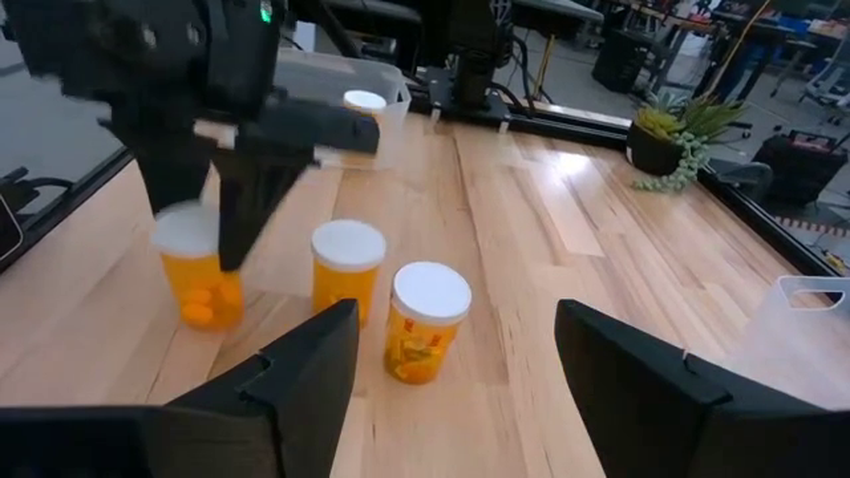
Which direction, left or right, aligns the end effector with the small white cap at pixel 183,237? Answer in a sentence.
I'd say left.
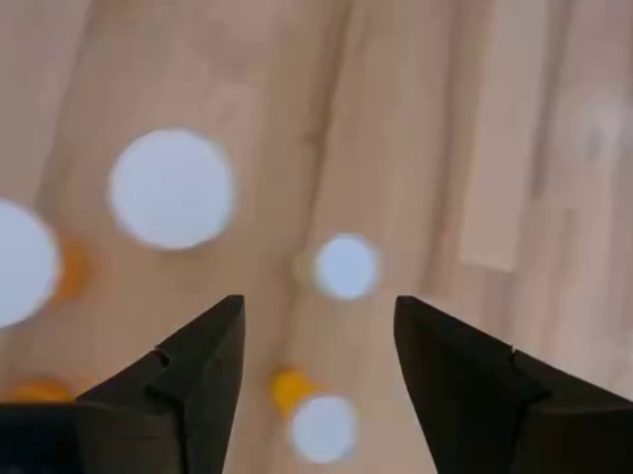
Which direction, left or right, aligns the end effector with the small white cap at pixel 347,260? Answer in a sentence.
I'd say right.
